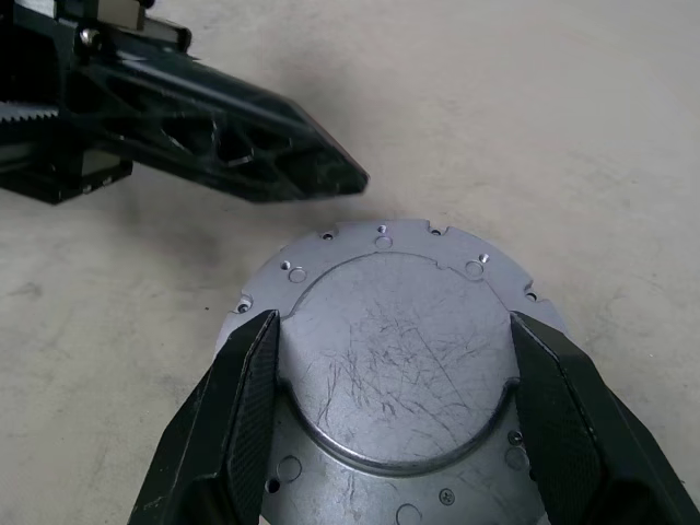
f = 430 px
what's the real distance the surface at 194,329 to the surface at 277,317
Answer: 5.7 cm
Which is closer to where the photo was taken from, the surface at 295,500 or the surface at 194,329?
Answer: the surface at 295,500
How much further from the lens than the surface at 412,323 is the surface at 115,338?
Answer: 4.3 cm
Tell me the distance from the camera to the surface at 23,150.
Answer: 9.8 cm
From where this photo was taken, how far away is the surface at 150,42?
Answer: 9.8 cm
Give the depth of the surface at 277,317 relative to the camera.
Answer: 10.2 cm
